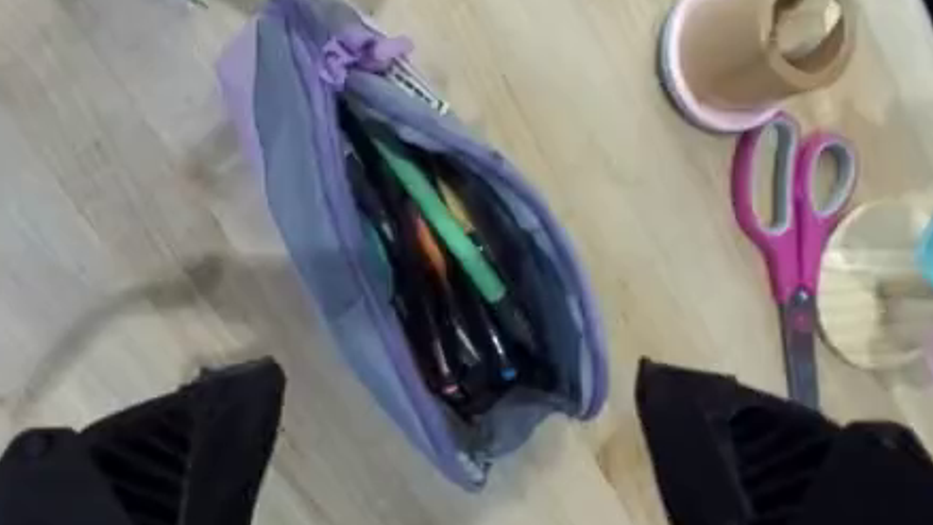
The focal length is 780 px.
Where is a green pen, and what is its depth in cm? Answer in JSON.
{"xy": [443, 217], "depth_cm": 33.6}
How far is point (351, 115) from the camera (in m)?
0.309
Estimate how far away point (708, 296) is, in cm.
43.2
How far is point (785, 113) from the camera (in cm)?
42.4
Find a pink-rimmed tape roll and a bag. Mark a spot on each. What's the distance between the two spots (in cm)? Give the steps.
Pink-rimmed tape roll: pixel (749, 47), depth: about 35.4 cm
Bag: pixel (324, 234), depth: about 27.9 cm
Offset in the image plane: about 20.4 cm
Depth offset = 35.4 - 27.9 = 7.5 cm
Distance = sqrt(offset in the image plane^2 + depth offset^2) = sqrt(20.4^2 + 7.5^2) = 21.7 cm
